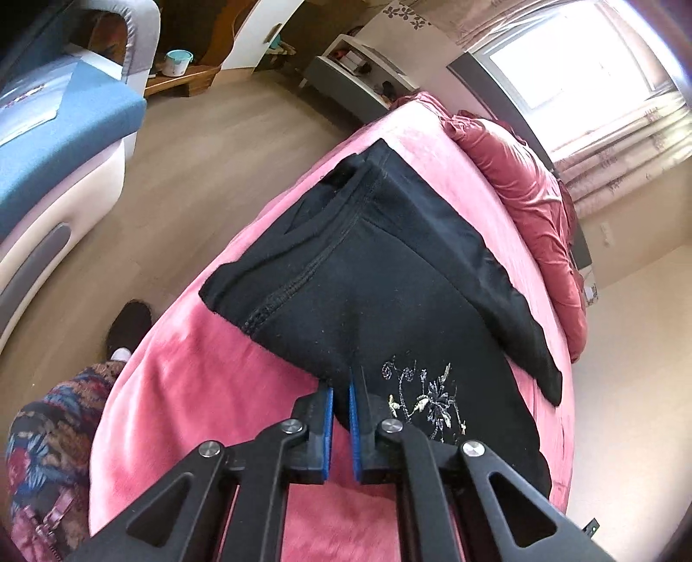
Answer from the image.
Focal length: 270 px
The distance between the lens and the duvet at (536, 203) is 848 mm.
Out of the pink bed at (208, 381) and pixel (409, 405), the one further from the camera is pixel (409, 405).
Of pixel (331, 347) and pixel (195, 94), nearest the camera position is pixel (331, 347).
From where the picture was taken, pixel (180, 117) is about 641 mm away.
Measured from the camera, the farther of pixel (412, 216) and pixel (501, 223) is pixel (501, 223).
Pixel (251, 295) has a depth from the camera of 123 mm.
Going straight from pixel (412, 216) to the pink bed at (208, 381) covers 223 mm.
